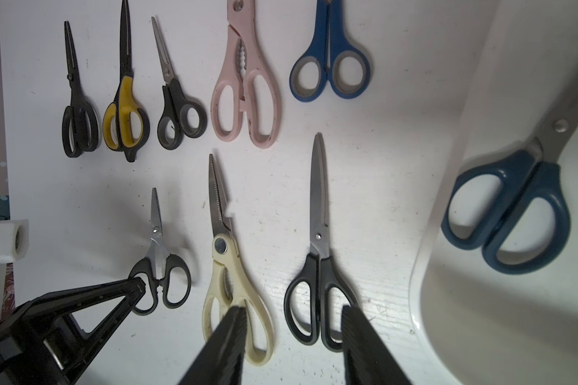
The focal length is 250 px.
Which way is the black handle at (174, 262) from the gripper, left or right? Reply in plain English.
The black handle at (174, 262) lies to the gripper's left.
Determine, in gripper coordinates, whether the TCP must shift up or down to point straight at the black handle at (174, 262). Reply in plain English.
To aim directly at the black handle at (174, 262), the end effector must shift, in its own frame, down.
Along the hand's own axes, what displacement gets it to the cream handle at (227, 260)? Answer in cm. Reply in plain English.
In the end effector's own frame, reaching the cream handle at (227, 260) takes a move of 6.3 centimeters left, 9.2 centimeters down and 12.3 centimeters forward.
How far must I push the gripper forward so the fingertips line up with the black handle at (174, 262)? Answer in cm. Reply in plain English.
The fingertips would draw even with the black handle at (174, 262) after a forward move of 14.4 centimeters.
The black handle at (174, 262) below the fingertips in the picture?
Nope.
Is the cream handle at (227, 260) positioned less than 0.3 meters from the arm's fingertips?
Yep
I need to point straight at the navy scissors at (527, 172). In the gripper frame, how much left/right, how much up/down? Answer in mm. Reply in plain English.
The alignment correction needed for the navy scissors at (527, 172) in the tool frame is 146 millimeters right and 21 millimeters up.
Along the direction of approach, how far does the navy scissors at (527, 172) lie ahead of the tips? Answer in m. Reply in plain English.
The approach depth from the fingertips to the navy scissors at (527, 172) is about 0.078 meters.
